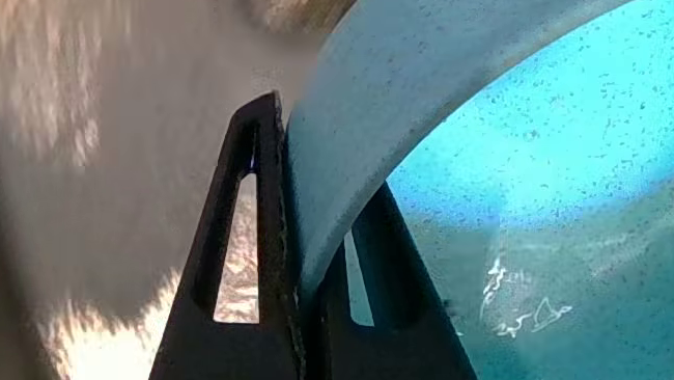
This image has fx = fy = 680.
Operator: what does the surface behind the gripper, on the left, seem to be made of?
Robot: it looks like shiny, brushed metal.
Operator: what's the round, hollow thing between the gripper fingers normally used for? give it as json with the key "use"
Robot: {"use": "holding food or other items"}
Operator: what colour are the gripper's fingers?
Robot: black
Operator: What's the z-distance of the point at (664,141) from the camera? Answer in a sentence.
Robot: By my estimate, the point at (664,141) is 17.0 centimeters from the camera.
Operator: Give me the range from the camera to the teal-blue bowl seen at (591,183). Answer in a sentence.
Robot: The distance between the lens and the teal-blue bowl seen at (591,183) is 17.7 centimeters.
